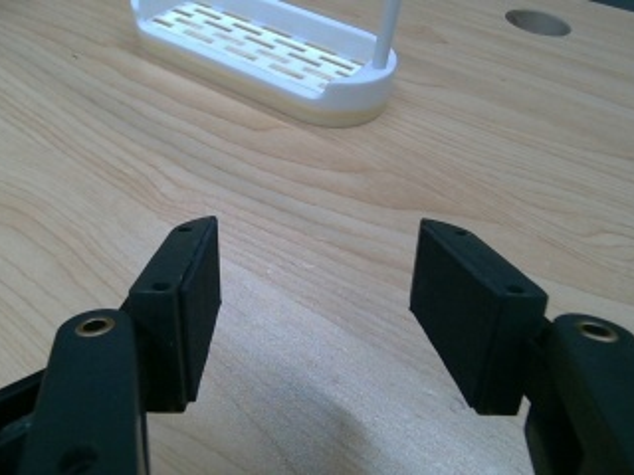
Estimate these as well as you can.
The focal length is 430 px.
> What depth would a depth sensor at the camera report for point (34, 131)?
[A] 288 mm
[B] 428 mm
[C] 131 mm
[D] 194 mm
[D]
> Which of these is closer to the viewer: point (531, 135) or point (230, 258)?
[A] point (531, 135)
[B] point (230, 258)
[B]
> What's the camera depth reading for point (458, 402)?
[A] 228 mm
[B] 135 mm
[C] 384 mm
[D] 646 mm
[B]
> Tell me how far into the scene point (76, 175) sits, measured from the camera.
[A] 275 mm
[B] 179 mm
[B]
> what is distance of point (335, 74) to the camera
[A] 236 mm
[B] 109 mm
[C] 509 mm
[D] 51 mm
[A]
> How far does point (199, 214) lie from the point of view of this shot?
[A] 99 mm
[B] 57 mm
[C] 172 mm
[C]
